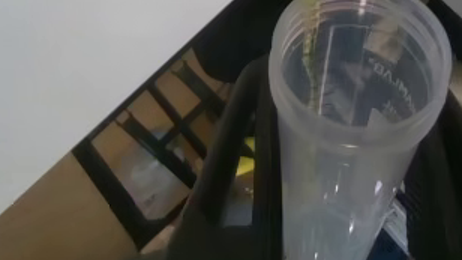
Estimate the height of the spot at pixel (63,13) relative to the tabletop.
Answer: 0.0 inches
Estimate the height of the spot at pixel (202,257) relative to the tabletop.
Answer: 6.7 inches
